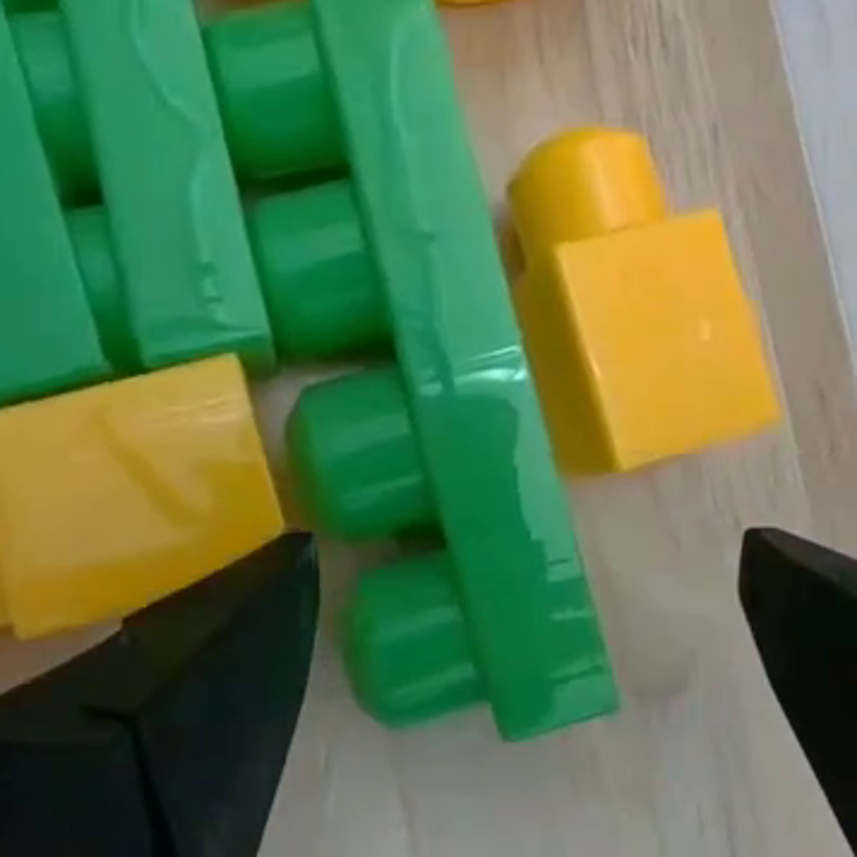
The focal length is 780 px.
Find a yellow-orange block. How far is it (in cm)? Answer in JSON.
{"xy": [646, 330], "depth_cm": 12.7}
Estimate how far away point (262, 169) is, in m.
0.126
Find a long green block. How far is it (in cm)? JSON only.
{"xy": [454, 450], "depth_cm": 11.6}
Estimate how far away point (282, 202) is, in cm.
12.2
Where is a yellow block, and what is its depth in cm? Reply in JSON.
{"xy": [118, 486], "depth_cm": 11.0}
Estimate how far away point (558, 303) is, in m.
0.126
